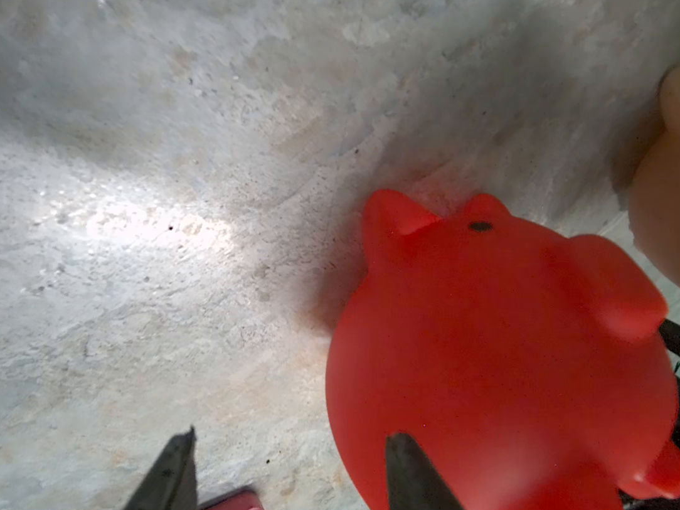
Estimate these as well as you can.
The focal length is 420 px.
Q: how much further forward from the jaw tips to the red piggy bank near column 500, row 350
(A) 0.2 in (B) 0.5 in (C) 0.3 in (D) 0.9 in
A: D
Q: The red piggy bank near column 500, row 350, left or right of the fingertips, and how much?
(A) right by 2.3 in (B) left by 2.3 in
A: A
